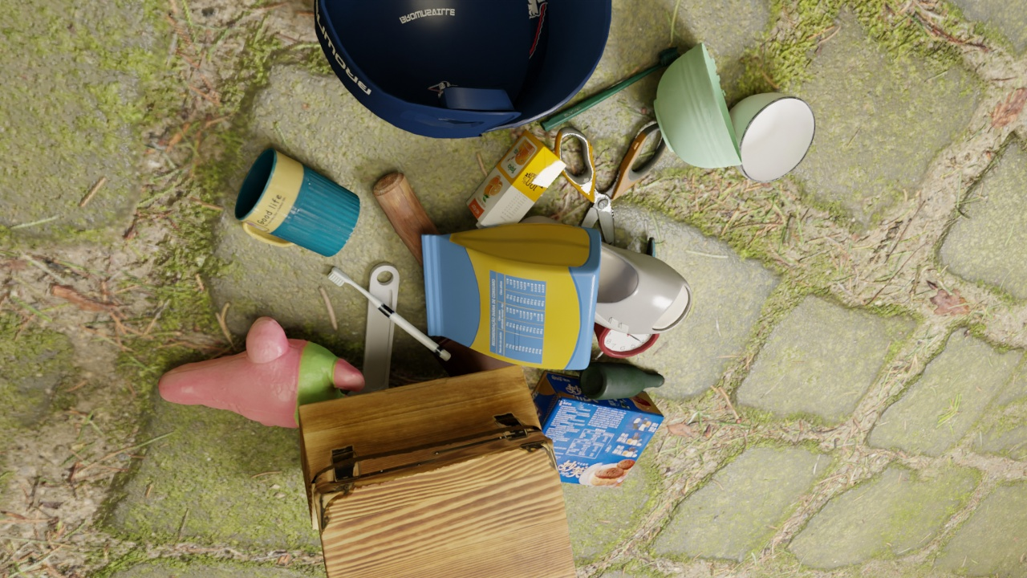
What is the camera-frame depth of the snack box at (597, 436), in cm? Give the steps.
Edge pixels: (538, 416), (663, 416)
Real span across the view ≈ 19.4 cm
Apparent span = 663 − 538 = 125 px
Focal length ≈ 740 px
Depth = focal length × real span / apparent span = 740 × 19.4 / 125 = 114.8 cm
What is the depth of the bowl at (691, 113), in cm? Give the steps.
Edge pixels: (694, 45), (730, 166)
Real span across the view ≈ 15.1 cm
Apparent span = √((730 − 694)² + (166 − 45)²) = 126 px
Depth = focal length × real span / apparent span = 740 × 15.1 / 126 = 88.7 cm
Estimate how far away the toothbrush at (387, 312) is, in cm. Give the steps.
Edge pixels: (329, 271), (449, 359)
Real span across the view ≈ 18.5 cm
Apparent span = √((449 − 329)² + (359 − 271)²) = 149 px
Depth = focal length × real span / apparent span = 740 × 18.5 / 149 = 91.9 cm
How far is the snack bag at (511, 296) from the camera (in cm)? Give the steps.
Edge pixels: (424, 291), (598, 291)
Real span across the view ≈ 20.7 cm
Apparent span = 598 − 424 = 174 px
Depth = focal length × real span / apparent span = 740 × 20.7 / 174 = 88.0 cm
